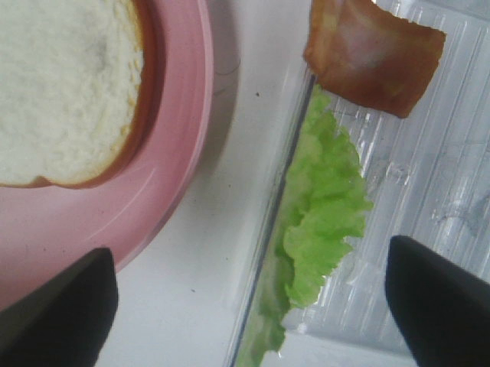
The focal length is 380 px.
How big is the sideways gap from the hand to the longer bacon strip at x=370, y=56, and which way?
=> Right by 58 mm
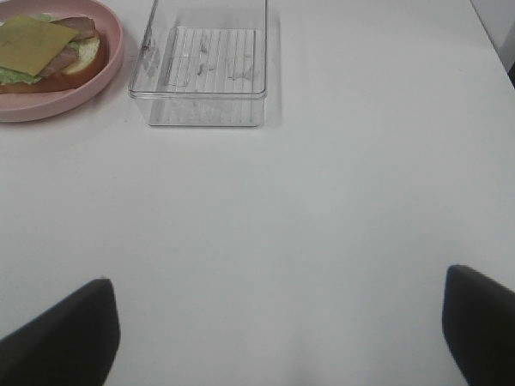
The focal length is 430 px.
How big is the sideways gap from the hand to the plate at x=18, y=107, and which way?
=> Left by 243 mm
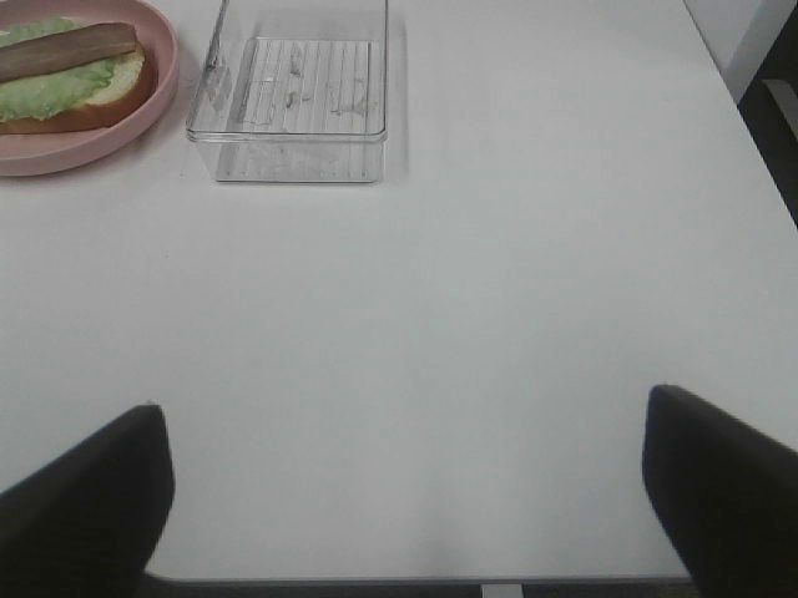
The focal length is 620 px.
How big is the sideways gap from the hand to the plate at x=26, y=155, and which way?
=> Left by 244 mm
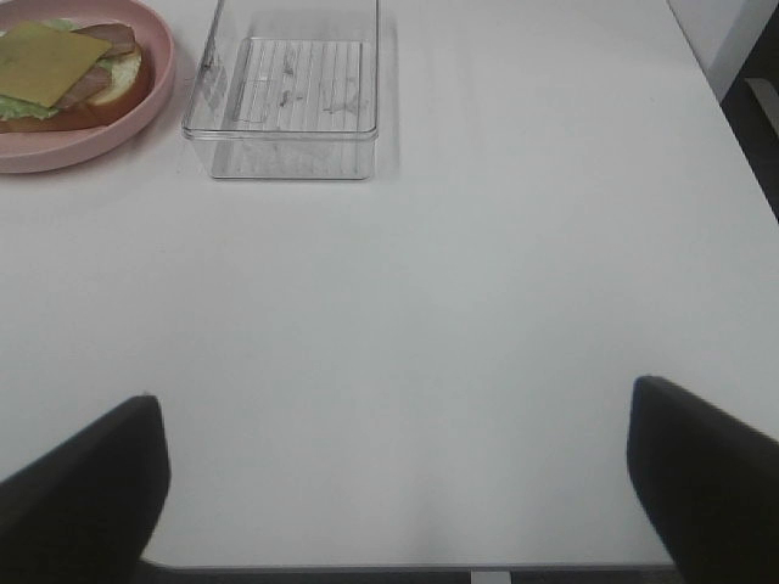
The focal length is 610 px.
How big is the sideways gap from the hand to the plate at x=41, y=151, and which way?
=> Left by 233 mm
